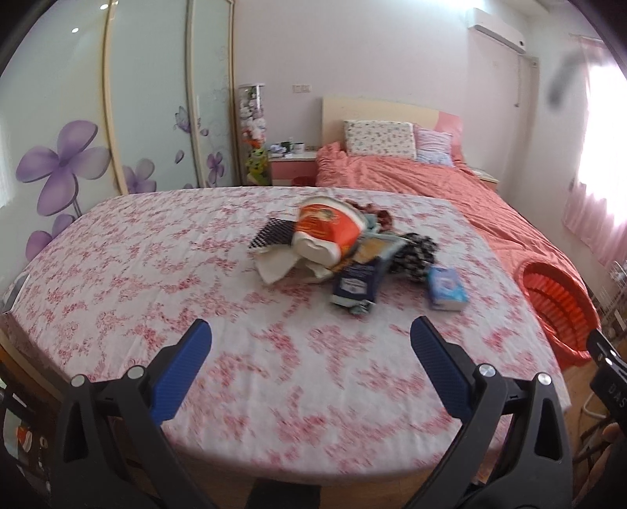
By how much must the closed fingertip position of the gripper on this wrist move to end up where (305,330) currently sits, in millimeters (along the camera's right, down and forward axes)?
(-8, 48, 128)

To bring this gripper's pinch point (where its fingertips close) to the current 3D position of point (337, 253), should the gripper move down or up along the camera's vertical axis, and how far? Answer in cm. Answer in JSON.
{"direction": "up", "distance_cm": 3.8}

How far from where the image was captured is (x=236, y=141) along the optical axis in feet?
7.331

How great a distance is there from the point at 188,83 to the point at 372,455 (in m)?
1.947

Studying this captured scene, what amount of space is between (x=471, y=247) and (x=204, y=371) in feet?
1.588

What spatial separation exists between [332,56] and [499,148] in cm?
227.1

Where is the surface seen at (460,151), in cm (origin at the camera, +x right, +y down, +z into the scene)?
(160.5, -113.2, 207.5)

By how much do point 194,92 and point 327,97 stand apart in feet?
4.145

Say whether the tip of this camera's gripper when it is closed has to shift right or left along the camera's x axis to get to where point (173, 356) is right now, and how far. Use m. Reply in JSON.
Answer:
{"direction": "left", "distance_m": 0.054}

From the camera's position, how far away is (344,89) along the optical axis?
1.952m

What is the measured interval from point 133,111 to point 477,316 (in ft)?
4.890

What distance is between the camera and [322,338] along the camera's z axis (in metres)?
0.251

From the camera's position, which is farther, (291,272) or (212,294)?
(291,272)

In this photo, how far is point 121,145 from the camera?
2.563ft

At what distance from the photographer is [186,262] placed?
35.2cm

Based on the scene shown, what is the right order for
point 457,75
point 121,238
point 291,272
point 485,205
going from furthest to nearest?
1. point 457,75
2. point 485,205
3. point 121,238
4. point 291,272

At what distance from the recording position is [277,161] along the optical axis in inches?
80.14

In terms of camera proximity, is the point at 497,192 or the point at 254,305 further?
the point at 497,192

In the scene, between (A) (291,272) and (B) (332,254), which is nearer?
(B) (332,254)

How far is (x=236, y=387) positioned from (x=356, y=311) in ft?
0.510

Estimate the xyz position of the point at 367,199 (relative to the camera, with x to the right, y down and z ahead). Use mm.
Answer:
(133, -134, 556)

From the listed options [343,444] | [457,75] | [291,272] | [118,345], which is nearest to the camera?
[343,444]

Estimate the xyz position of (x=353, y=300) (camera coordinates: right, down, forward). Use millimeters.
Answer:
(48, 51, 273)

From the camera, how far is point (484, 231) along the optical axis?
1019mm

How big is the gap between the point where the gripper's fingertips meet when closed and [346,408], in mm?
121

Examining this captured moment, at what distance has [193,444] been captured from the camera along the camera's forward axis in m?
0.142

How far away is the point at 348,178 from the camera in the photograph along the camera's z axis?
4.849 feet
